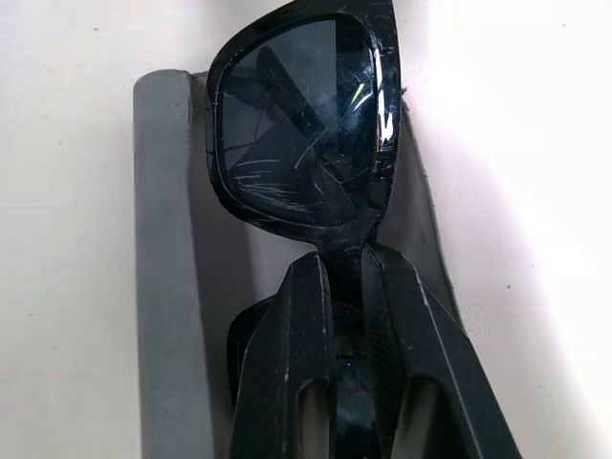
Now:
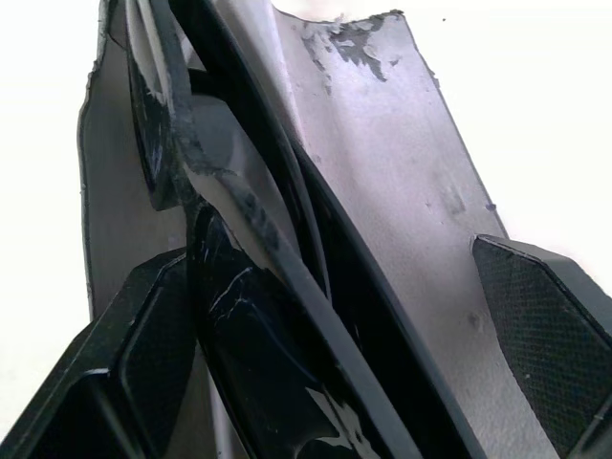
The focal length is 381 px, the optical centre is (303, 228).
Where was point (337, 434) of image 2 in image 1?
on the gripper
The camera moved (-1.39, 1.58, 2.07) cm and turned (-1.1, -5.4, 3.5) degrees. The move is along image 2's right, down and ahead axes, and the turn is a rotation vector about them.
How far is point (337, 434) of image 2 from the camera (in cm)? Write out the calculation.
Match in image 1: it moves with the camera, so can't triangulate
Depth by eye ≈ 5.8 cm
